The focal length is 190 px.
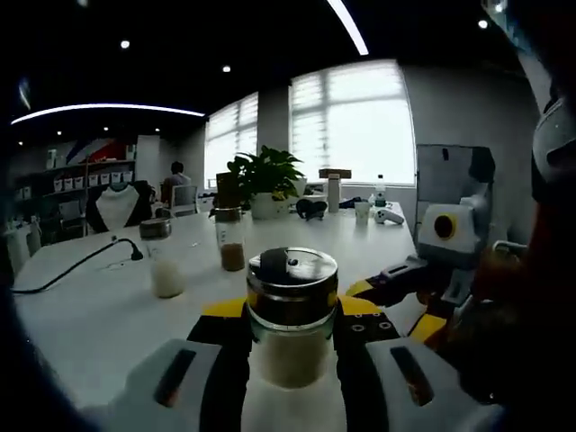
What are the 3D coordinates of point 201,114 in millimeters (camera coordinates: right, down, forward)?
(-1984, -2129, 3272)

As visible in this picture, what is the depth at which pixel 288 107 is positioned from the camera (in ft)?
8.300

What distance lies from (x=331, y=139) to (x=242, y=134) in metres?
1.743

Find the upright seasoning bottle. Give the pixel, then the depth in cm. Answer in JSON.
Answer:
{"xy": [292, 311], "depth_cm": 7.4}

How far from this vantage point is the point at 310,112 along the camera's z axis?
241.7cm

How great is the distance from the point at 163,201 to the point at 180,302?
2834 millimetres

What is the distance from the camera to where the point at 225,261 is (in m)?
0.346

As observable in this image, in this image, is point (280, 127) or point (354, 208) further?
point (280, 127)

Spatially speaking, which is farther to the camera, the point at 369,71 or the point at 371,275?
the point at 369,71

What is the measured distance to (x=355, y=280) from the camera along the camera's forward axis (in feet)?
0.993

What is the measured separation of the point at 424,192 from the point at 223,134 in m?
3.634

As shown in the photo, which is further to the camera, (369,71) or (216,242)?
(369,71)

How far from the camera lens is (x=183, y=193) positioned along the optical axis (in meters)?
2.228

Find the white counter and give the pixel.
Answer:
(99,311)

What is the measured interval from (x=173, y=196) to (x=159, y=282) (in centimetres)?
239.6

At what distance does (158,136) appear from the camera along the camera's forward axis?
3.780 m

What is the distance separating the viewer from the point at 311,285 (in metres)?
0.073

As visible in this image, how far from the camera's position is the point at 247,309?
0.300ft

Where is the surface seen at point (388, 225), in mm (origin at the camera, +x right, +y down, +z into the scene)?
(385, 44, 708)
